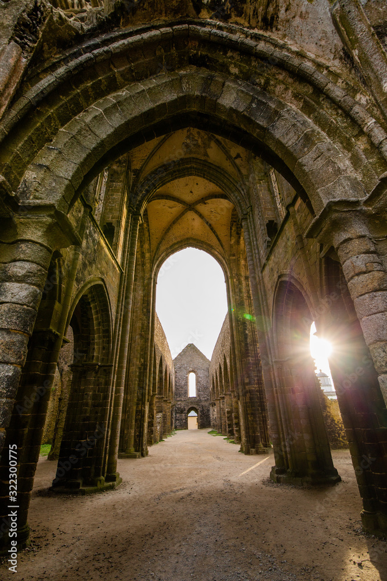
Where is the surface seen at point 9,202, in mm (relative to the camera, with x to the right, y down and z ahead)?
(-1562, -746, 2314)

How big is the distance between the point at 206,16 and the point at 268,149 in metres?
1.98

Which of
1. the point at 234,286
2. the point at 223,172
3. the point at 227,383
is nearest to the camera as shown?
the point at 223,172

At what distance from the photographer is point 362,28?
8.81 ft

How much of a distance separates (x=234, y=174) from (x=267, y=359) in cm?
583

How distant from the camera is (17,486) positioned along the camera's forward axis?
3043mm

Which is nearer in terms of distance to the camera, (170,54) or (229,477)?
(170,54)

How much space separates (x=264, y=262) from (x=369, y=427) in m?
4.53

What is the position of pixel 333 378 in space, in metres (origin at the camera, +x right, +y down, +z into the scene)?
(1.98, 1.24, 3.85)

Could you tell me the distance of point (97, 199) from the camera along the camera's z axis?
647 cm

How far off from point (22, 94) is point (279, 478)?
7185 mm

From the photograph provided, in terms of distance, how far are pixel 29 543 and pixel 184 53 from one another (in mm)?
6288

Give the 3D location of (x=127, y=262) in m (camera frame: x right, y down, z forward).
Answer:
(-1.88, -0.80, 7.80)

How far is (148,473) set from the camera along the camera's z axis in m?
6.68

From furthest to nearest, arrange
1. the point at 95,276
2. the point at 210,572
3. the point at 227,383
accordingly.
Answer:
the point at 227,383
the point at 95,276
the point at 210,572

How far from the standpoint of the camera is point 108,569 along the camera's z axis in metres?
2.47

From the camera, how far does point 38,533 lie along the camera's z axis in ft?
10.8

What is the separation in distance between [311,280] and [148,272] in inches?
361

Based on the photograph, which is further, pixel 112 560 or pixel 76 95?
pixel 76 95

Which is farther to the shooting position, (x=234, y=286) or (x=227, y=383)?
(x=227, y=383)

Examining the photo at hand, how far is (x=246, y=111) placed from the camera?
11.1ft

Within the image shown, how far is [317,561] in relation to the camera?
8.14 ft

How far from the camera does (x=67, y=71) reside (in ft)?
9.97
